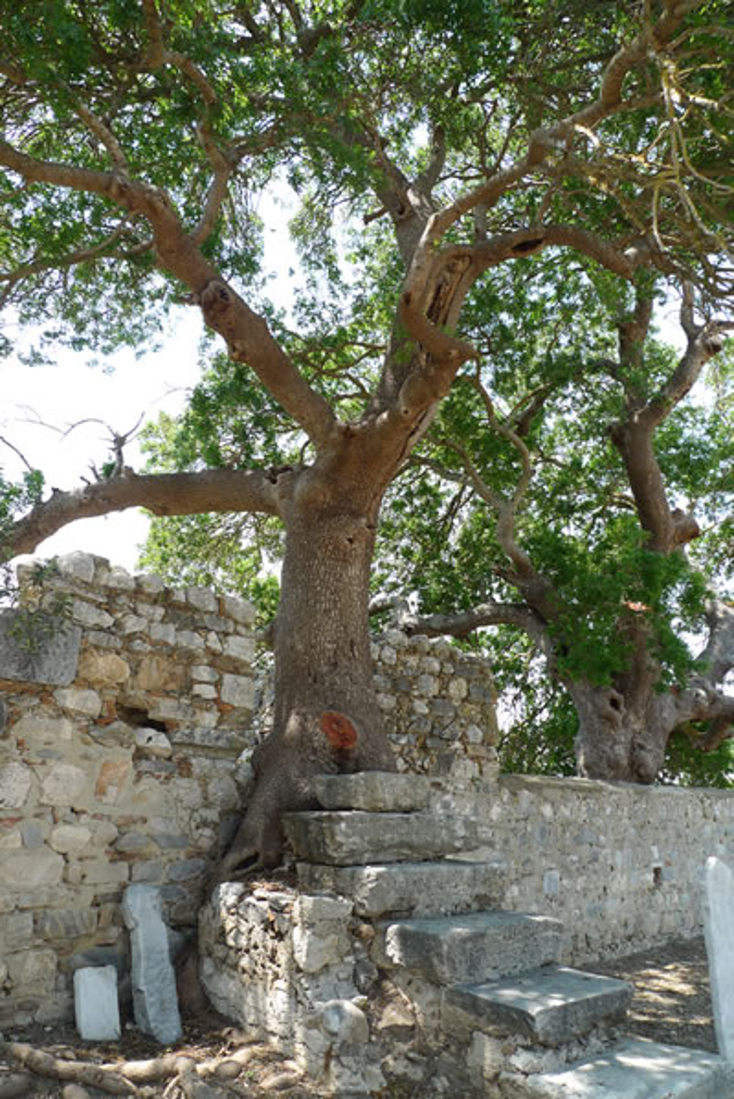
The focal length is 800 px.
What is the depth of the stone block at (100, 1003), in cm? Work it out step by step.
Edges: (94, 966), (99, 1042)
Actual size ≈ 37.5 cm
Size in the image = √((99 - 94)² + (1042 - 966)²) = 76 px
Depth = focal length · actual size / size in the image = 800 · 37.5 / 76 = 394.7 cm
